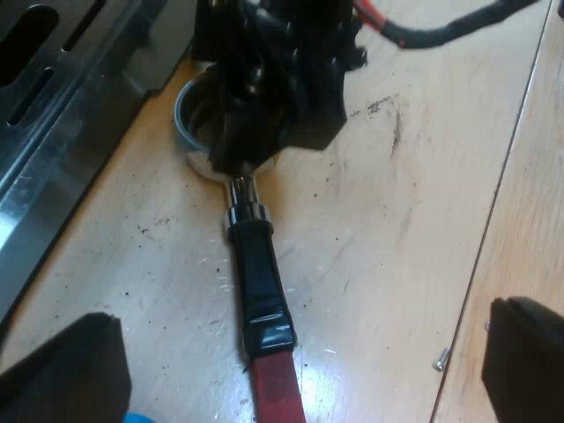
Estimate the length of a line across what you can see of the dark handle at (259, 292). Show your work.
Actual span: about 7.2 cm
Endpoints: (244, 220), (272, 353)
Span in the image = sqrt((272 - 244)^2 + (353 - 220)^2) = 136 px
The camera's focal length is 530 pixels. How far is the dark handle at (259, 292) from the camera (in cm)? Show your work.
Depth = focal length * actual span / span in the image = 530 * 7.2 / 136 = 28.1 cm
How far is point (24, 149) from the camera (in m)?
0.251
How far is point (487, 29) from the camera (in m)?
0.390
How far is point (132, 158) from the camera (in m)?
0.320
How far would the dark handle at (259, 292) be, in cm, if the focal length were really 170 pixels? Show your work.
Depth = focal length * actual span / span in the image = 170 * 7.2 / 136 = 9.0 cm
